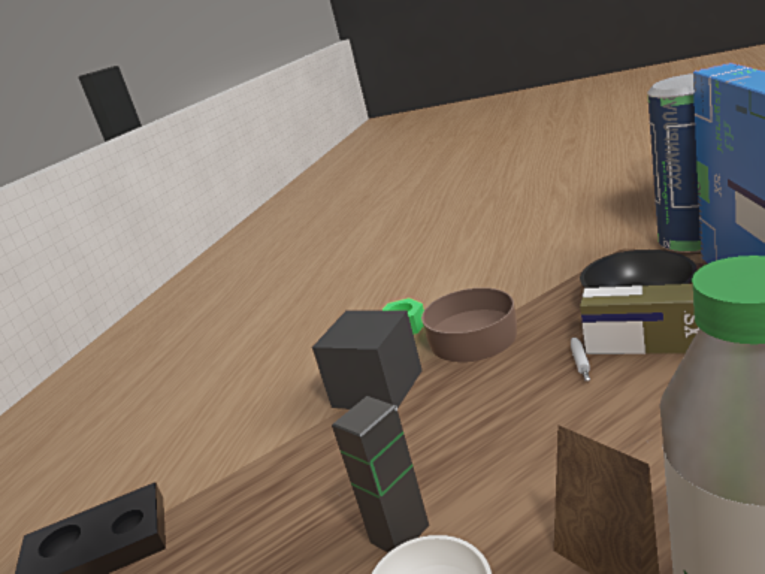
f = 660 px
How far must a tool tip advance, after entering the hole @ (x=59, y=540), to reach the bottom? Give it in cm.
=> 0.5
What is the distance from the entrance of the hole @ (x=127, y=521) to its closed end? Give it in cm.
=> 0.4
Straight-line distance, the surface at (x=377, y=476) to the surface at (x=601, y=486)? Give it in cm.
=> 9.8
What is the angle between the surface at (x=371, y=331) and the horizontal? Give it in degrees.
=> 0
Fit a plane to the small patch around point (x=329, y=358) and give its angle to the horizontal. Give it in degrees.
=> 90
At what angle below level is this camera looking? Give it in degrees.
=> 24
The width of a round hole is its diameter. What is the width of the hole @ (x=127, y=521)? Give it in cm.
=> 1.9
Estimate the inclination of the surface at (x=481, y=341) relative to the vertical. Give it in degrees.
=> 2
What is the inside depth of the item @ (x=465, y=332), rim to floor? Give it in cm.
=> 1.9
